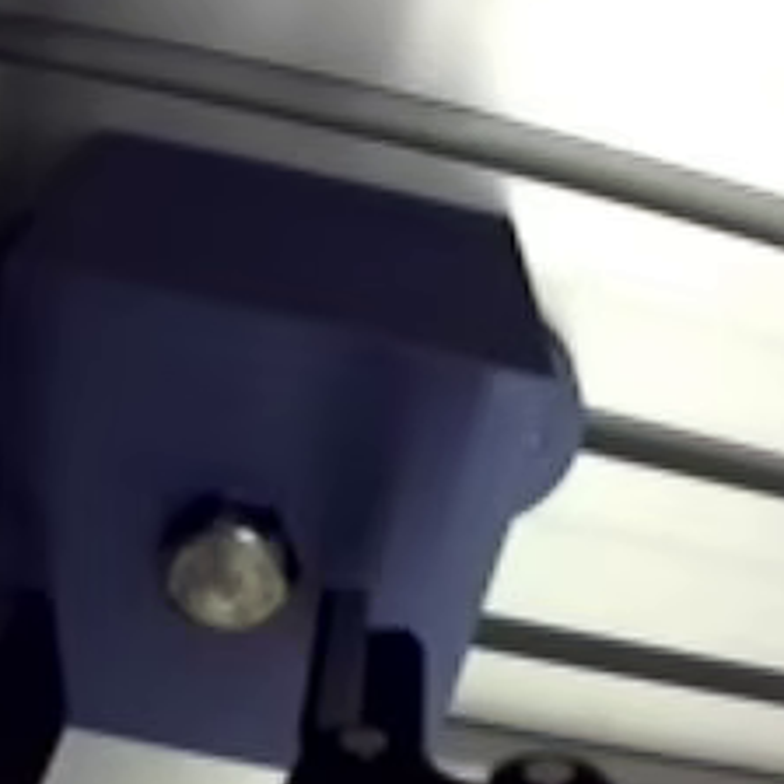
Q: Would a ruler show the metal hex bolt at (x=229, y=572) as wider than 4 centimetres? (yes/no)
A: no
